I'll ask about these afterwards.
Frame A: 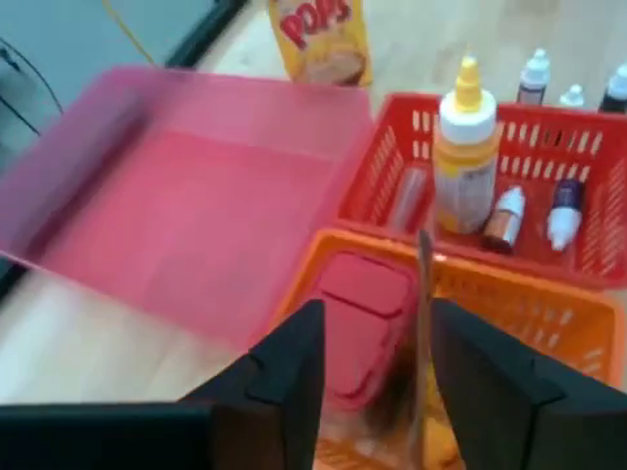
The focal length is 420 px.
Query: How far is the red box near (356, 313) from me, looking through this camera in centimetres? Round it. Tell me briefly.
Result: Depth: 17 centimeters.
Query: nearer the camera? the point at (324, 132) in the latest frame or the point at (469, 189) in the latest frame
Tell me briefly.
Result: the point at (469, 189) in the latest frame
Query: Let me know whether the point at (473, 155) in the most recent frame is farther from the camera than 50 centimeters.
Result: No.
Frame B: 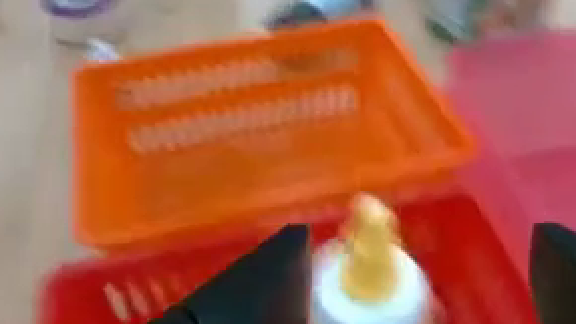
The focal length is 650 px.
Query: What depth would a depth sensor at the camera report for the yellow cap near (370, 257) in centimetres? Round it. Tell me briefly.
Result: Roughly 15 centimeters.
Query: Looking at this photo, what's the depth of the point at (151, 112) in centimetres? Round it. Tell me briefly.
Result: Looks like 31 centimeters.
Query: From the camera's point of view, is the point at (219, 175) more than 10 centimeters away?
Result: Yes.
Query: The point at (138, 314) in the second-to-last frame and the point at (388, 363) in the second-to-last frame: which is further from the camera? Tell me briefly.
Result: The point at (138, 314) in the second-to-last frame, by depth.
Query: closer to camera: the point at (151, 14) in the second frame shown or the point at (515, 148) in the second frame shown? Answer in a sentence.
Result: I'd say the point at (515, 148) in the second frame shown.
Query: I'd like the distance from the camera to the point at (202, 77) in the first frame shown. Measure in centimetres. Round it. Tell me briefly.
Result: Around 33 centimeters.
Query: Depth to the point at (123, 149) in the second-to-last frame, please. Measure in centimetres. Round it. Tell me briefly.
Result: 40 centimeters.
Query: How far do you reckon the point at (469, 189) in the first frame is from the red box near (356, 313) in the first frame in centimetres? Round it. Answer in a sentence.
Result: My estimate is 11 centimeters.
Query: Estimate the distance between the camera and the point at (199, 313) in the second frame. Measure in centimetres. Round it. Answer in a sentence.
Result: It's 7 centimeters away.
